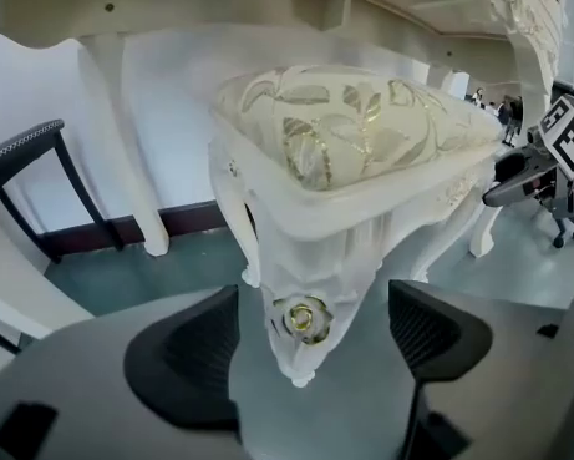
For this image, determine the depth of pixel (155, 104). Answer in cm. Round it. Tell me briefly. Pixel (155, 104) has a depth from the camera of 32 cm.
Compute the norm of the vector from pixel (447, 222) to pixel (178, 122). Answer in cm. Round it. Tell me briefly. The distance separating pixel (447, 222) and pixel (178, 122) is roughly 60 cm.
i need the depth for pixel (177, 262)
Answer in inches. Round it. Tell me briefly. In this image, the depth of pixel (177, 262) is roughly 20 in.
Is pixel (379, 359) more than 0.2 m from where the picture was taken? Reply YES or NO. YES
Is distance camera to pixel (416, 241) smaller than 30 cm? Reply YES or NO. NO
